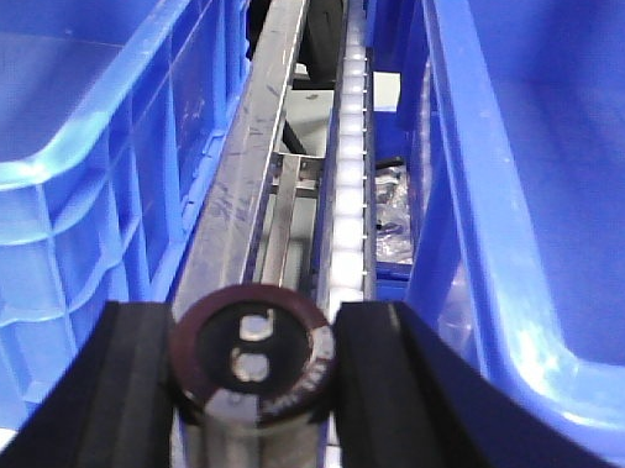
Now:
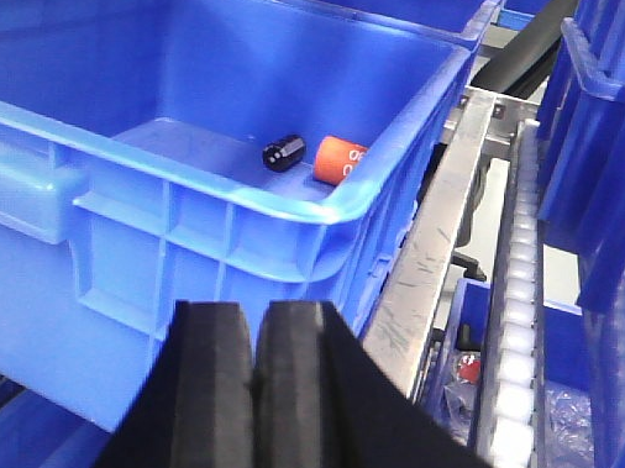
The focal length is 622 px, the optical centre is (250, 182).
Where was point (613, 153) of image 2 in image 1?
out of view
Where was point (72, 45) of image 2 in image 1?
out of view
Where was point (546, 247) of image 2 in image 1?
[375, 73]
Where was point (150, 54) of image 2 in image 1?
out of view
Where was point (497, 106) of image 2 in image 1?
out of view
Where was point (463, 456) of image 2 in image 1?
on the gripper
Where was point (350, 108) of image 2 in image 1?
out of view
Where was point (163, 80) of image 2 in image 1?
out of view
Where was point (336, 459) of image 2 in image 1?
on the gripper
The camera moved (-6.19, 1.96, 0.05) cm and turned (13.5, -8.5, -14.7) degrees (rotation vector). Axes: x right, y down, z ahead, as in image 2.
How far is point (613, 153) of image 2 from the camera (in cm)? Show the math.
Same point in image 1: out of view, so can't triangulate
Depth by eye ~ 49.9 cm
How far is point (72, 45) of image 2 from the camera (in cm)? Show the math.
Same point in image 1: out of view, so can't triangulate
Depth by eye ~ 51.9 cm
